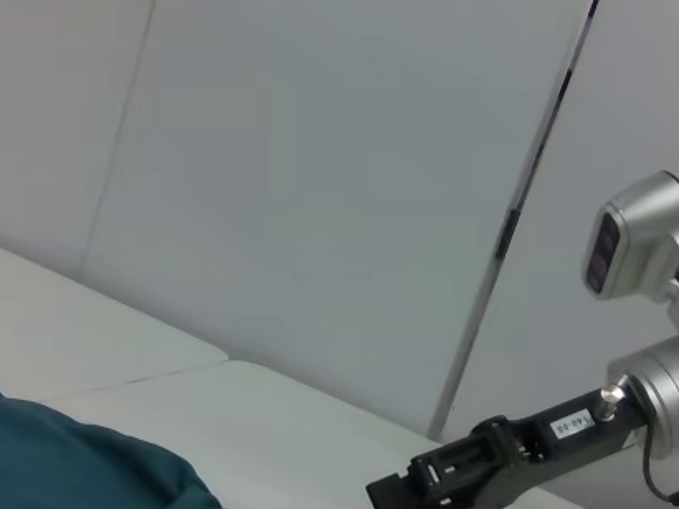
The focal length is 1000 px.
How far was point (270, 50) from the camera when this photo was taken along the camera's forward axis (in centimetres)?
86.4

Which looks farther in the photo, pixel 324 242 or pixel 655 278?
pixel 324 242

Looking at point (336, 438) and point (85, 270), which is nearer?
point (336, 438)

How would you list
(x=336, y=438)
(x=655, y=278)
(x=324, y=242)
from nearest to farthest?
(x=655, y=278) → (x=336, y=438) → (x=324, y=242)

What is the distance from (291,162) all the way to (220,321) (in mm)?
155

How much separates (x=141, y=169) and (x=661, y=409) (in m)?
0.53

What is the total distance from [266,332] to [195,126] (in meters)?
0.20

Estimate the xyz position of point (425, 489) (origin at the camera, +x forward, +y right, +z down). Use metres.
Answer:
(0.533, 0.045, 0.124)

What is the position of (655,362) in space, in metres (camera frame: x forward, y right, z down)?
(0.557, 0.168, 0.058)

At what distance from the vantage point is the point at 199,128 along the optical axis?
89.1 centimetres

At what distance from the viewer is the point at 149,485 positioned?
53.3 cm

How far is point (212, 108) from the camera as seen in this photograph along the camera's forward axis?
2.904 ft

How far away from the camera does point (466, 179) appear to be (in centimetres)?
80.8

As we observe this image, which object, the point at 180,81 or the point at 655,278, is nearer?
the point at 655,278

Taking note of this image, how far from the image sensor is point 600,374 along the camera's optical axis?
77.9 centimetres

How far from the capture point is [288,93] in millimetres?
859

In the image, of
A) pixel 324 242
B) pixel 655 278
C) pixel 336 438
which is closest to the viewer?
pixel 655 278

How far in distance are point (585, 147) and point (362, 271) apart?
0.20m

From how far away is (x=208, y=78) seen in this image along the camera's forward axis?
0.89 m

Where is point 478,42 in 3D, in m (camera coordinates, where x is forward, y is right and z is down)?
(0.801, 0.107, -0.165)

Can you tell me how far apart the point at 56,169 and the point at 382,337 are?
357mm

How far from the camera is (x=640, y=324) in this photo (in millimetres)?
769

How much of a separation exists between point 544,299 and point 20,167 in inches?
20.07
